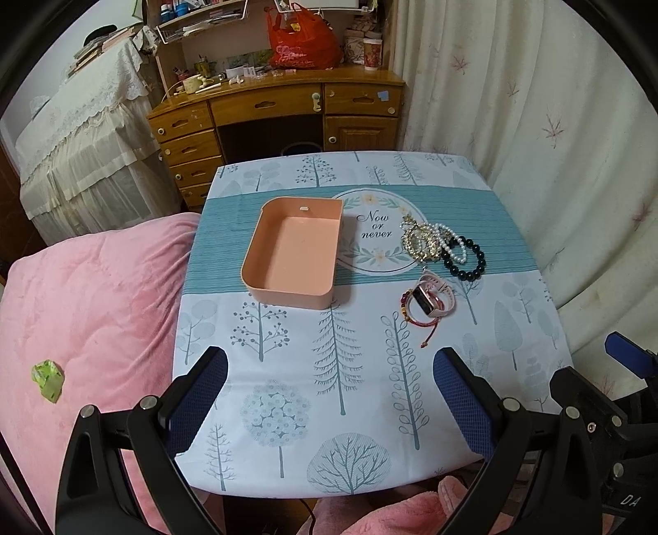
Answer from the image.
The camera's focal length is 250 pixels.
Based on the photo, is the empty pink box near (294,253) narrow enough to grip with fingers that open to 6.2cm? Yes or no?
no
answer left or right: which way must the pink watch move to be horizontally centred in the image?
left
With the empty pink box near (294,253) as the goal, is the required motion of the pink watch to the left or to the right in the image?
left
